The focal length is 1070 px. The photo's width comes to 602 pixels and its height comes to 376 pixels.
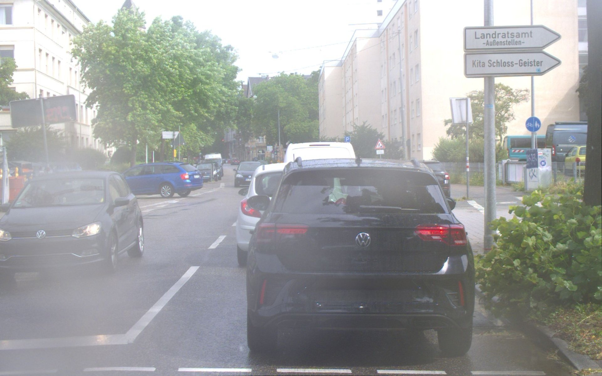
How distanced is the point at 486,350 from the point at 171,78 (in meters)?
57.5

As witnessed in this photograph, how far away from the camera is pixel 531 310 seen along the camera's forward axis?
9.52 m

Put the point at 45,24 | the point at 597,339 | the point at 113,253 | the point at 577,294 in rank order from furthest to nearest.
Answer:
the point at 45,24
the point at 113,253
the point at 577,294
the point at 597,339

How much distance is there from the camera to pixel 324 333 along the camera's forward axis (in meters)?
7.95

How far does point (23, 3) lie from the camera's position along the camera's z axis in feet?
252

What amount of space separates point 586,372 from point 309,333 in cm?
205

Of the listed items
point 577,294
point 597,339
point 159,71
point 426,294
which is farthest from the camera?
point 159,71

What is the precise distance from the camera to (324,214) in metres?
7.95

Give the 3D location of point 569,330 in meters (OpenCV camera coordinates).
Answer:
(2.29, 1.23, 9.09)

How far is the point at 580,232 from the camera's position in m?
9.73

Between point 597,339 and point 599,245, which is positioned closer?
point 597,339

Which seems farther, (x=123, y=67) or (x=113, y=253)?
(x=123, y=67)

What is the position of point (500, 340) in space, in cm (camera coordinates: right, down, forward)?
(177, 137, 945)

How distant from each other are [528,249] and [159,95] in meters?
55.7

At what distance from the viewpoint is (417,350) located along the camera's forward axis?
316 inches

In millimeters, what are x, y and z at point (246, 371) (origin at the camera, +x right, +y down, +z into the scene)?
(-388, 1368, 7889)

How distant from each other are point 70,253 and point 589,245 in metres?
7.68

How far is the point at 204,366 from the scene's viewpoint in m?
7.92

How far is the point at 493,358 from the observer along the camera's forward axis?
7.94 m

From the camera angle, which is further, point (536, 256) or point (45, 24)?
point (45, 24)

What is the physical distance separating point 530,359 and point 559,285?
0.70 m

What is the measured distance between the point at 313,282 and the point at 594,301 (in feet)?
9.88

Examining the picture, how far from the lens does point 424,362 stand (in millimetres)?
7837
